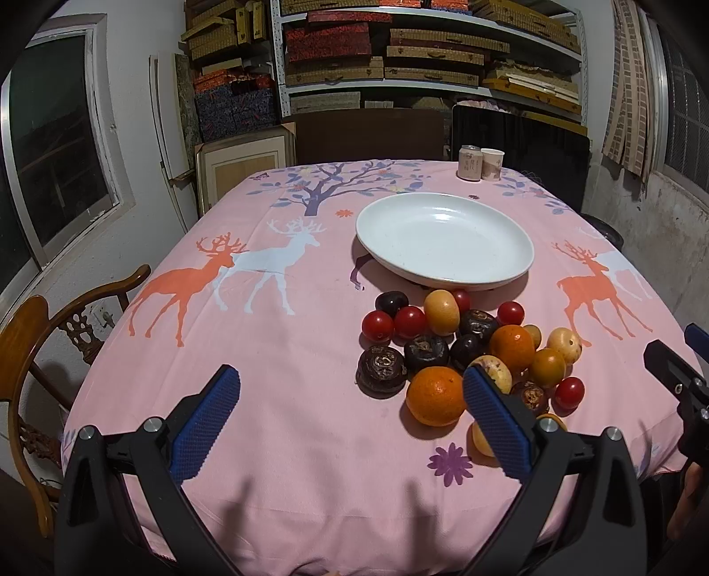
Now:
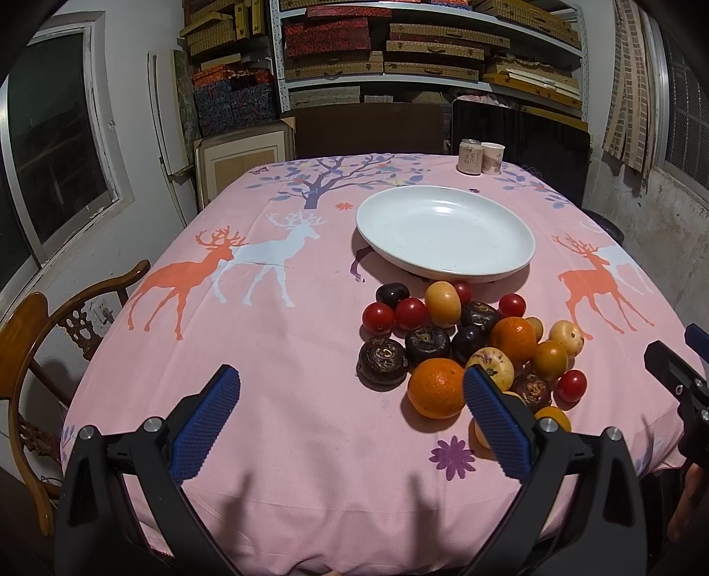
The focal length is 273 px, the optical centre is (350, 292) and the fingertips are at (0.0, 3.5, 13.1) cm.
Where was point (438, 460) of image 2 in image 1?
[436, 466]
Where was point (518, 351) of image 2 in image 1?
[516, 359]
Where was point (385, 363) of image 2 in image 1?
[384, 372]
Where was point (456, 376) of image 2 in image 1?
[455, 385]
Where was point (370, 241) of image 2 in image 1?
[369, 249]
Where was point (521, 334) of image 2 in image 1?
[519, 342]
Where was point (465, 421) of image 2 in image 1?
[463, 428]
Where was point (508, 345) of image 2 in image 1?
[506, 353]
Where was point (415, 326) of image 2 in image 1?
[414, 334]
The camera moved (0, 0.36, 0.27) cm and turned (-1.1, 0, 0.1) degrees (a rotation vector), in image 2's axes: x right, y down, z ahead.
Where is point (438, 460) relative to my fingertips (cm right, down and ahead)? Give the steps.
Same point in image 1: (436, 466)
Lens distortion: too large to triangulate
Depth ~ 15.7 cm
Right of the camera ~ 6.1 cm
Down from the camera ~ 11.7 cm
From the fingertips = (right, down, depth) - fingertips = (6.1, 11.7, 15.7) - (0.0, 3.5, 13.1) = (6.1, 8.2, 2.6) cm
Between the fingers? no
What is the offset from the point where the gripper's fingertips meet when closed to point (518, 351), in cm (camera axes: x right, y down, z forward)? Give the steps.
Same point in image 1: (516, 359)
Lens distortion: too large to triangulate
Depth ~ 19.2 cm
Right of the camera ~ 14.0 cm
Down from the camera ~ 4.9 cm
From the fingertips = (right, down, depth) - fingertips = (14.0, 4.9, 19.2) - (0.0, 3.5, 13.1) = (14.0, 1.4, 6.1) cm
Between the fingers? no
